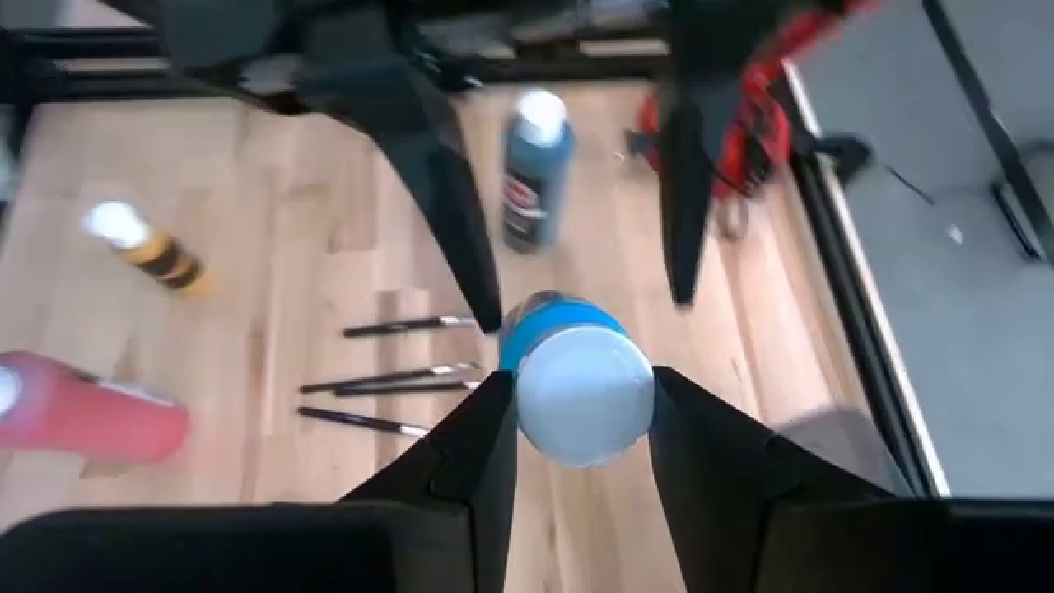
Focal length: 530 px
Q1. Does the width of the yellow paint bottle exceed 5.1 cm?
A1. No.

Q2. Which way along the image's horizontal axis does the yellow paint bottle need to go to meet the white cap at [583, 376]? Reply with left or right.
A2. Right.

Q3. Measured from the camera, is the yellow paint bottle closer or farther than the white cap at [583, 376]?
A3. Farther.

